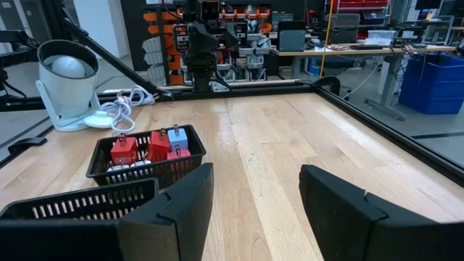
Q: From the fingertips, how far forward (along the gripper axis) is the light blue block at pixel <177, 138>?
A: 24.1 cm
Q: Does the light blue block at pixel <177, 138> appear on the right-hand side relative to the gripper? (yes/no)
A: No
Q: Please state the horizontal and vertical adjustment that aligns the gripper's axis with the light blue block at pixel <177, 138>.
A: 9.8 cm to the left, 8.3 cm down
